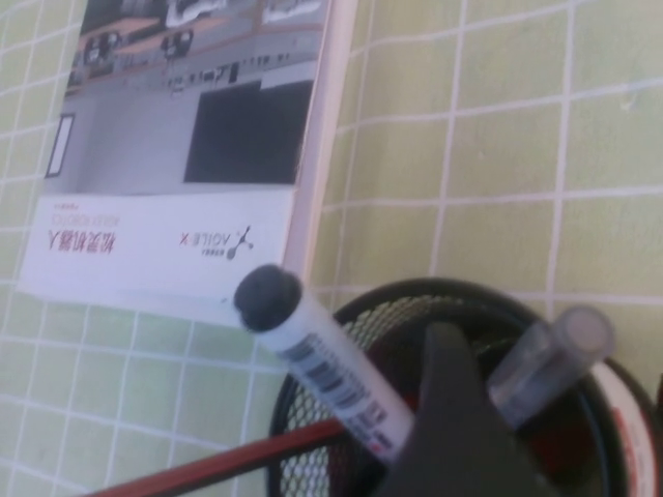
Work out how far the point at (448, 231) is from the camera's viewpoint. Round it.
Approx. 26 cm
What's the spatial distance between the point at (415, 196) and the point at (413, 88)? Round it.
Approx. 5 cm
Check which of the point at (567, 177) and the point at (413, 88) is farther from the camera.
The point at (413, 88)
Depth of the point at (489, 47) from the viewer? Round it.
Approx. 27 cm
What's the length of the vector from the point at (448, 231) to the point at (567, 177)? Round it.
Approx. 5 cm
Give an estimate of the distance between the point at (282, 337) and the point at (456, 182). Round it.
Approx. 16 cm
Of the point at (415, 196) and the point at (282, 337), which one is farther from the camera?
The point at (415, 196)
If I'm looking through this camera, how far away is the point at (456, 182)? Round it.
Approx. 27 cm
